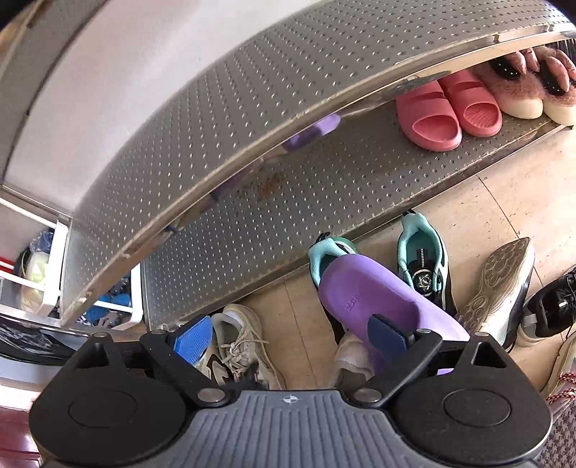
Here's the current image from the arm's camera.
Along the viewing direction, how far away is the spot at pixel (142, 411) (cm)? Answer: Roughly 4.6 centimetres.
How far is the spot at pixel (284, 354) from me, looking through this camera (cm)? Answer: Looks like 48.4 centimetres.
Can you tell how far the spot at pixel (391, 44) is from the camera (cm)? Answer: About 20.9 centimetres from the camera.
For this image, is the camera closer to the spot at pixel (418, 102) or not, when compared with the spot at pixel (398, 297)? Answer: no
